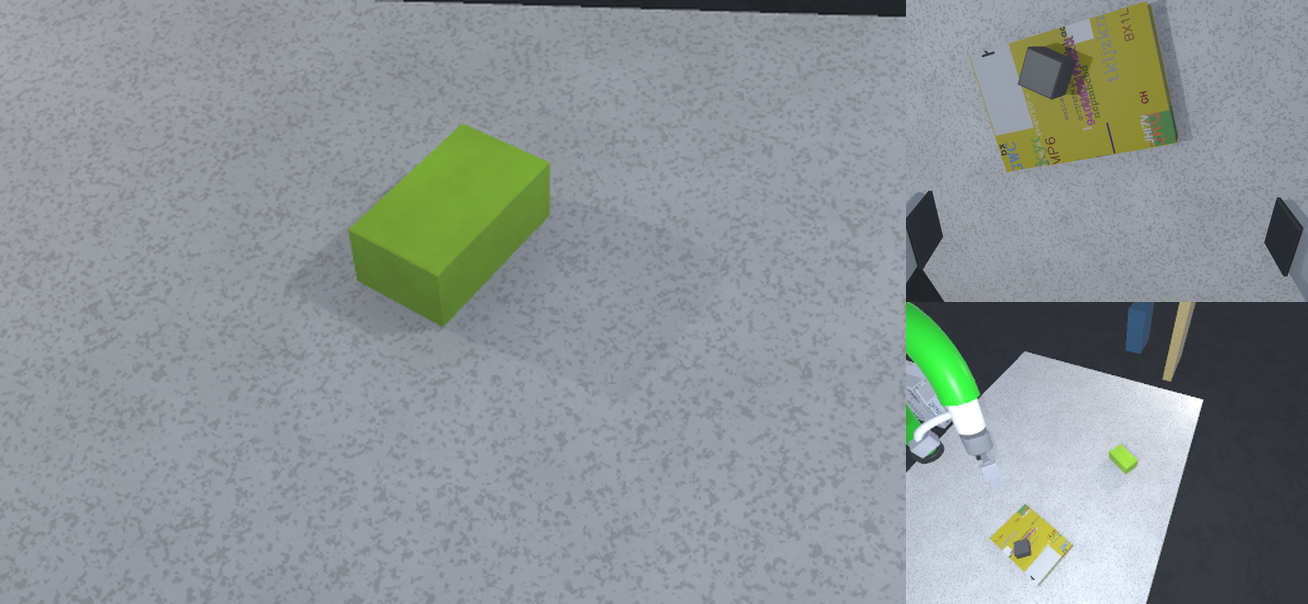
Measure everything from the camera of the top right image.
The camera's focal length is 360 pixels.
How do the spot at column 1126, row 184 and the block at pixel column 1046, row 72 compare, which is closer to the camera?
The block at pixel column 1046, row 72
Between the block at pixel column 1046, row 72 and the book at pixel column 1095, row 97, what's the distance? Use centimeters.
5.2cm
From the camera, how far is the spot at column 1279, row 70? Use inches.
11.7in
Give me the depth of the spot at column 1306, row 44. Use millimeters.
288mm
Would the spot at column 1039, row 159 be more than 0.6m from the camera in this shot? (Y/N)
N
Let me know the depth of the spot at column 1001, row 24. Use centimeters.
35.2cm
